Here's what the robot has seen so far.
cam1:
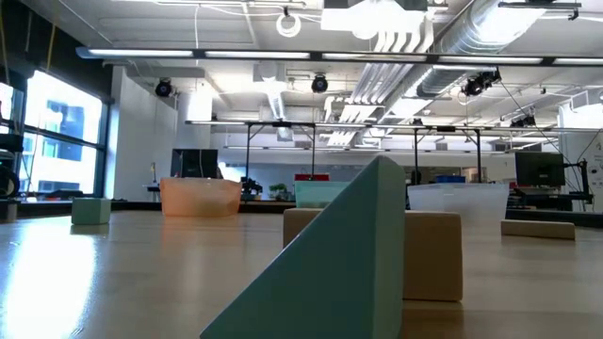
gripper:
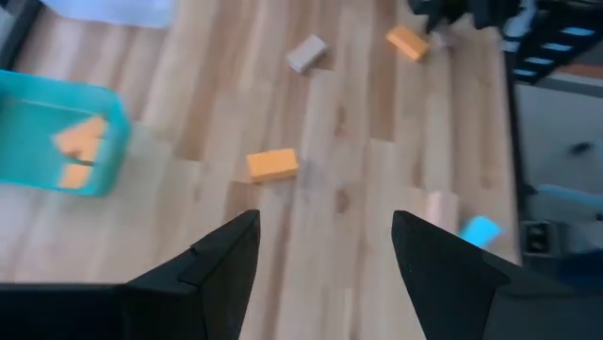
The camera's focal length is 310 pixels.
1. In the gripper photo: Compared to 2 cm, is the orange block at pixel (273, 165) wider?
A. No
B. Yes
B.
